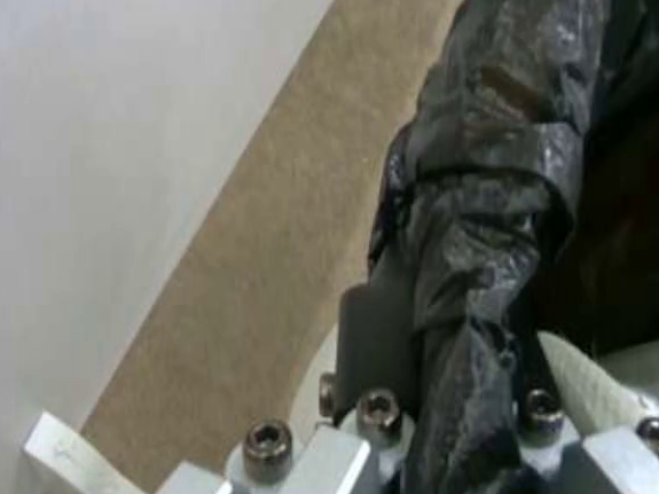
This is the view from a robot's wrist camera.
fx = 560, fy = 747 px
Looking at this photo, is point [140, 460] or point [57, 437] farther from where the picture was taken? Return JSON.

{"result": "point [140, 460]"}

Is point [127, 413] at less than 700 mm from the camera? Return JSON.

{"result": true}

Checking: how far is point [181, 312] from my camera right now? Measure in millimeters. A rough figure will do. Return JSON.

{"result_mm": 543}

